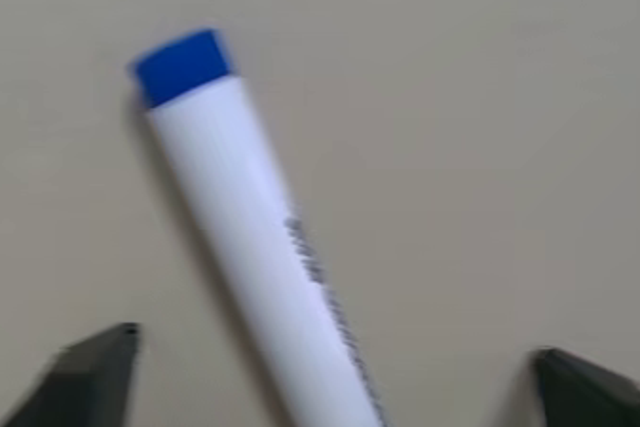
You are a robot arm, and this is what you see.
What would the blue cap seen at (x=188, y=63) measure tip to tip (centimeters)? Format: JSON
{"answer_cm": 1.4}
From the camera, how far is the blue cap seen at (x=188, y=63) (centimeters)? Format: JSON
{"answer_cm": 11.4}
